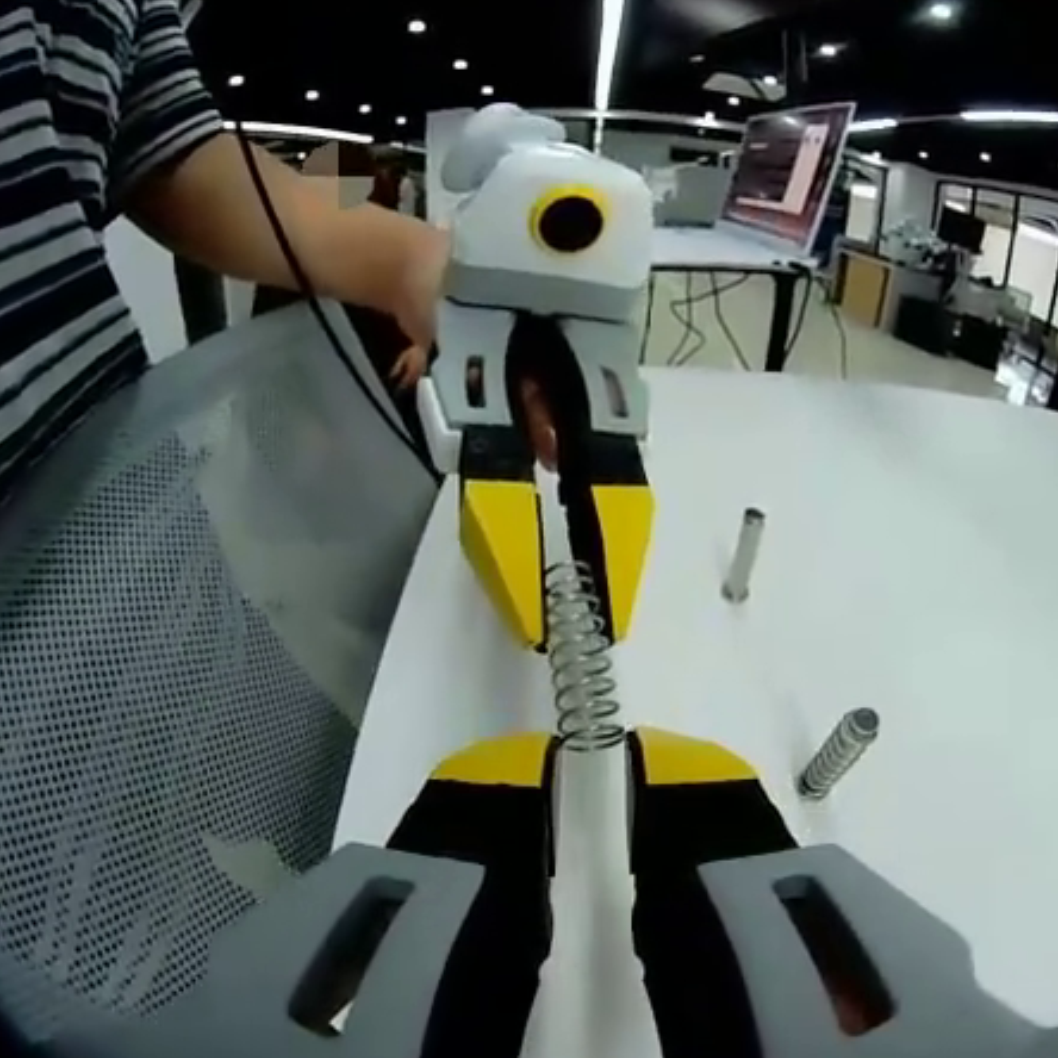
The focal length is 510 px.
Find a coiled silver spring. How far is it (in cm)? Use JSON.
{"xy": [589, 725], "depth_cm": 12.6}
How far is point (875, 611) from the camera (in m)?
0.270
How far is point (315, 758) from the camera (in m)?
0.217
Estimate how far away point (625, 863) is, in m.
0.162
